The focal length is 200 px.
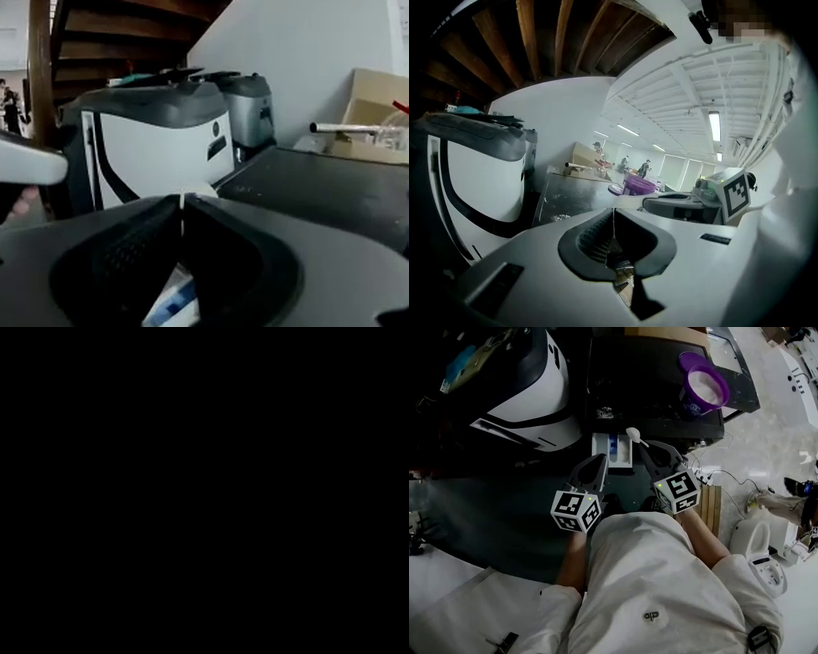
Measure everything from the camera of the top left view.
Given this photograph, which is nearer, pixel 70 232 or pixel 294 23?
pixel 70 232

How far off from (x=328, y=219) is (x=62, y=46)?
1.654 metres

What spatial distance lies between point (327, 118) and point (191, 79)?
1170mm

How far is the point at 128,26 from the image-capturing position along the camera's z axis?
1182 millimetres

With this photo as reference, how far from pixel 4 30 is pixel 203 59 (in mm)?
4602

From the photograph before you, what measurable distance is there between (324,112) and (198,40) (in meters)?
1.261

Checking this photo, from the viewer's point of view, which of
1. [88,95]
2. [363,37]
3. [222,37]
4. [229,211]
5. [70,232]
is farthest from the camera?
[222,37]

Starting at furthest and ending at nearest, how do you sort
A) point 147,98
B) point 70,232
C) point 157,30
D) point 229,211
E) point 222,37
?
point 222,37, point 157,30, point 147,98, point 229,211, point 70,232

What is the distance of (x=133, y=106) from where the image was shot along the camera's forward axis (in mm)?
554

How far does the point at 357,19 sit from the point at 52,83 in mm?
2290

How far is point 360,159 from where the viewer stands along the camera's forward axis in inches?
21.47

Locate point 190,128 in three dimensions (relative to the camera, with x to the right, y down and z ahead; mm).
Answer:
(-41, -101, 597)

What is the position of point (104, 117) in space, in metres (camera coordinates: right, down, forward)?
(-0.304, -0.128, 0.575)

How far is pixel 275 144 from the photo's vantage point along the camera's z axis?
1522 mm

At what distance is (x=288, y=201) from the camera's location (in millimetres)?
426

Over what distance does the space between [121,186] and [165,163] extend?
175mm

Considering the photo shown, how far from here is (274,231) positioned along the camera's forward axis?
0.251 feet

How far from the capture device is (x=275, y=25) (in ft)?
4.151

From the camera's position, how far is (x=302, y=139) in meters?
1.292

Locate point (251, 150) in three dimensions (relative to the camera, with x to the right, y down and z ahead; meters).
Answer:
(0.277, -0.074, 1.235)

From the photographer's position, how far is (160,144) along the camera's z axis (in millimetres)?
565

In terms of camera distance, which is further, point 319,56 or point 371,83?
point 319,56

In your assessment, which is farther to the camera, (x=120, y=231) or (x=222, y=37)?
(x=222, y=37)
